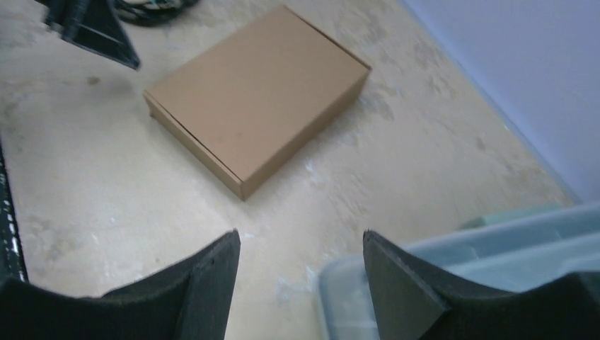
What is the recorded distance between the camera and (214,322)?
0.342ft

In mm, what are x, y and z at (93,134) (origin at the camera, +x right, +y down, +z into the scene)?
(-295, -55, 421)

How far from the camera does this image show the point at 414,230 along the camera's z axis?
0.420 m

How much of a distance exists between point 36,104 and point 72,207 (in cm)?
17.4

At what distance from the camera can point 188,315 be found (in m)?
0.081

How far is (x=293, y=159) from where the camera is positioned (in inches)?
17.41

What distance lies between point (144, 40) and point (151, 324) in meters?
0.556

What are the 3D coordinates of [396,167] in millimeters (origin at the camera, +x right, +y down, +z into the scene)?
(135, -10, 458)

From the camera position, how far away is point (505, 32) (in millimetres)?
498

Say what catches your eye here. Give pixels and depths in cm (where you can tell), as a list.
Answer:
- box (258,95): 40.6 cm
- lidded clear bin (460,263)

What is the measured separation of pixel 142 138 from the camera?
427mm

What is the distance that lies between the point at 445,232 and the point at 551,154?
0.252 metres

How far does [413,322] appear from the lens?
0.082 meters

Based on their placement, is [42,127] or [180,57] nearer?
[42,127]

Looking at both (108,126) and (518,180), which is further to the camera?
(518,180)

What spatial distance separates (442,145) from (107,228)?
486mm

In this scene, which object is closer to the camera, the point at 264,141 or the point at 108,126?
the point at 264,141

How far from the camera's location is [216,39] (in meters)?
0.519
